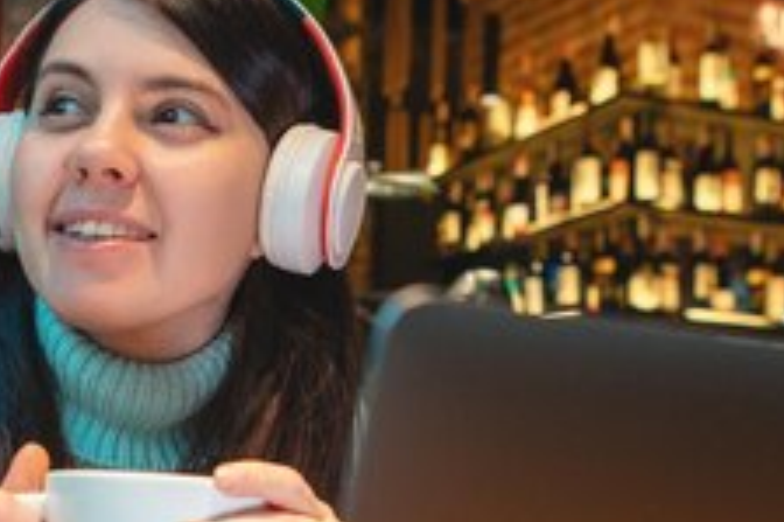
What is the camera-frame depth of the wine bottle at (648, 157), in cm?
501.2
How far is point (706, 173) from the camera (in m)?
5.14
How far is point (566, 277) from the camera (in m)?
5.32
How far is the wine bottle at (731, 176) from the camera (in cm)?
512.9
